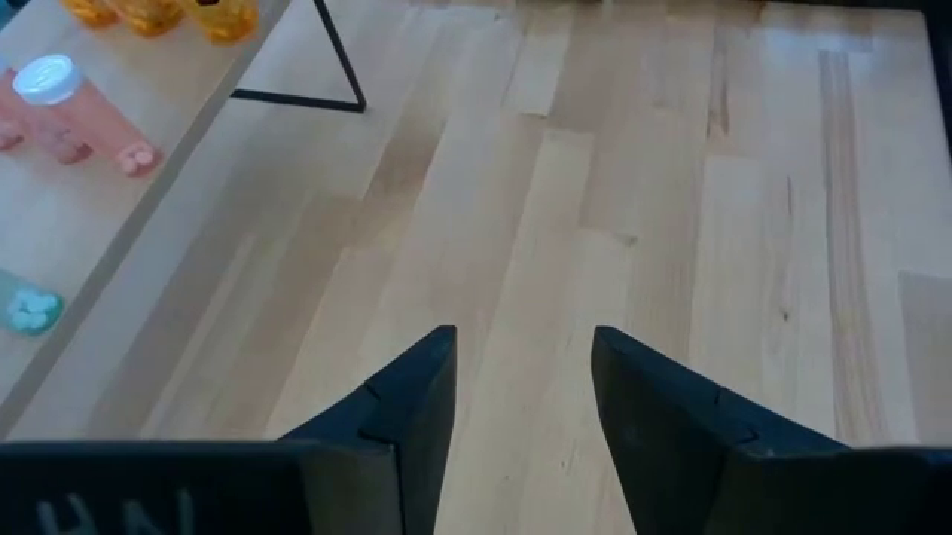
* **side shift to align with the white cap seen at (48, 80):** Left 208 mm.
* **the white cap seen at (48, 80) z distance from camera:** 217 mm.
